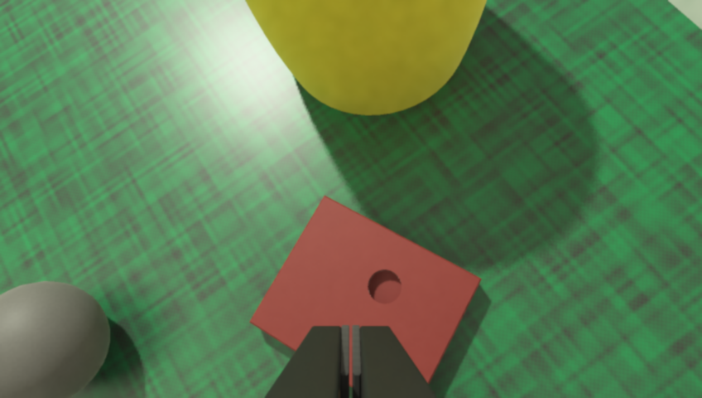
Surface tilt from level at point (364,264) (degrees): 0
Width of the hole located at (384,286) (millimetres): 11
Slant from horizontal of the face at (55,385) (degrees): 64
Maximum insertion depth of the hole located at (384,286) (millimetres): 4
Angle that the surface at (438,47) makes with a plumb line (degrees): 3
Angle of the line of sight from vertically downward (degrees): 17
